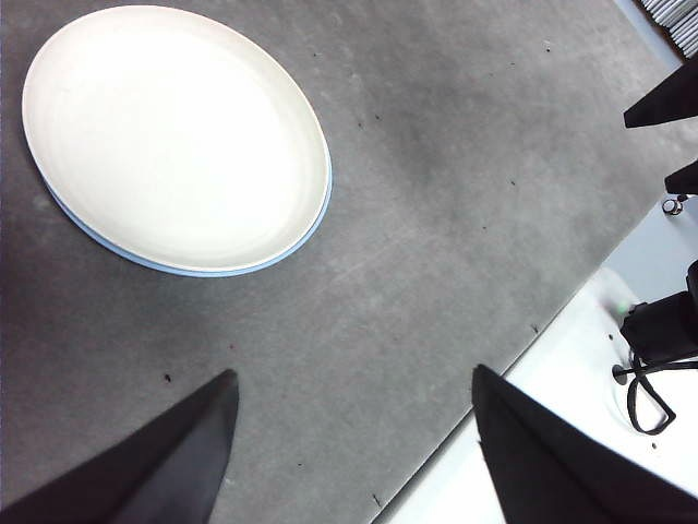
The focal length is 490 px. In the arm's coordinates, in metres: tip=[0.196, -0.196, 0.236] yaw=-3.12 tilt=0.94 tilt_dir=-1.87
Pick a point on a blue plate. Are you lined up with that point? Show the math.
Blue plate: at (197, 270)
Spot straight below the gripper: (215, 478)
Error right in the picture ≈ -0.031 m
Error up in the picture ≈ 0.121 m
Picture right, in the arm's axes = (cos(yaw), sin(yaw)) = (cos(-3.12), sin(-3.12)) = (-1.000, -0.022)
Picture up, in the arm's axes = (-sin(yaw), cos(yaw)) = (0.022, -1.000)
Move = error right * picture right + error up * picture up = -0.031 * (-1.000, -0.022) + 0.121 * (0.022, -1.000) = (0.034, -0.120) m
Goal = tip + move = (0.196, -0.196) + (0.034, -0.120) = (0.230, -0.316) m
Length of the move = sqrt(0.034^2 + (-0.120)^2) = 0.125 m
Lined up (within 0.02 m)? 0.125 >= 0.02, so no
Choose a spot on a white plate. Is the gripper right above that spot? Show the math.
White plate: at (176, 135)
Spot straight below the gripper: (215, 478)
Error right in the picture ≈ -0.062 m
Error up in the picture ≈ 0.227 m
Picture right, in the arm's axes = (cos(yaw), sin(yaw)) = (cos(-3.12), sin(-3.12)) = (-1.000, -0.022)
Picture up, in the arm's axes = (-sin(yaw), cos(yaw)) = (0.022, -1.000)
Move = error right * picture right + error up * picture up = -0.062 * (-1.000, -0.022) + 0.227 * (0.022, -1.000) = (0.067, -0.226) m
Goal = tip + move = (0.196, -0.196) + (0.067, -0.226) = (0.263, -0.422) m
Length of the move = sqrt(0.067^2 + (-0.226)^2) = 0.236 m
Lined up (within 0.02 m)? 0.236 >= 0.02, so no
